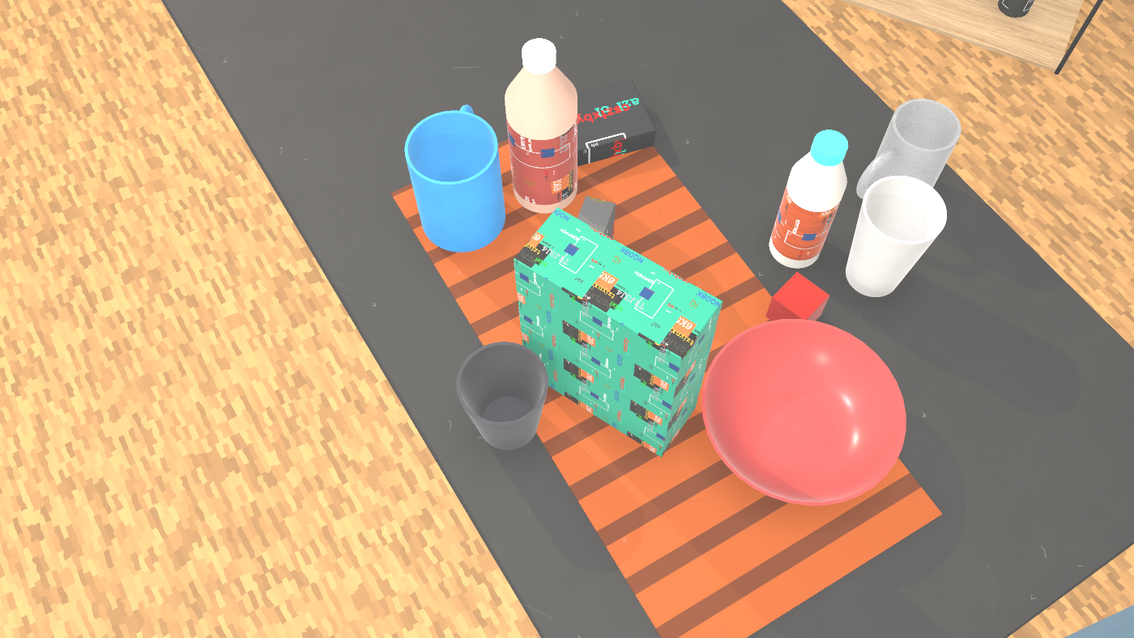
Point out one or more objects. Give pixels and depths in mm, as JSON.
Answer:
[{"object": "box", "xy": [614, 329], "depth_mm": 762}, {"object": "cup", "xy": [897, 219], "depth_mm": 962}]

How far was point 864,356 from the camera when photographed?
0.909 meters

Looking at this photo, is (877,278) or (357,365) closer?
(877,278)

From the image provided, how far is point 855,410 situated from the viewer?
0.916m

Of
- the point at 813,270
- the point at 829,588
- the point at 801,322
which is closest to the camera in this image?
the point at 829,588

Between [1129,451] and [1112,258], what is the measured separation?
127.1 cm

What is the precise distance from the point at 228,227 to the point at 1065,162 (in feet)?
5.779

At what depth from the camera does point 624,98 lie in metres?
1.075

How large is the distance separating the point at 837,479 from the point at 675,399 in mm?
184

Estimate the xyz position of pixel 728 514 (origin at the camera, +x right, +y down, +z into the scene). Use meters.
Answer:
(0.142, 0.172, 0.883)

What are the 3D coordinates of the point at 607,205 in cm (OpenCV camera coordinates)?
(3.8, -10.8, 95.6)

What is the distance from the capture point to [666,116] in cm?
110.0

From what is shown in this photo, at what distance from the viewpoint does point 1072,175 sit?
211.2 centimetres

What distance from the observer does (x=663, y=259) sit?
3.313 feet

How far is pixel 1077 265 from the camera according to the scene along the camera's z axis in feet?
6.582

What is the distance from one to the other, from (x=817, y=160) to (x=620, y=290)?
243 mm

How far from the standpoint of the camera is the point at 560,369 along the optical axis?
2.930ft

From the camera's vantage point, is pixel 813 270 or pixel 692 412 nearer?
pixel 692 412
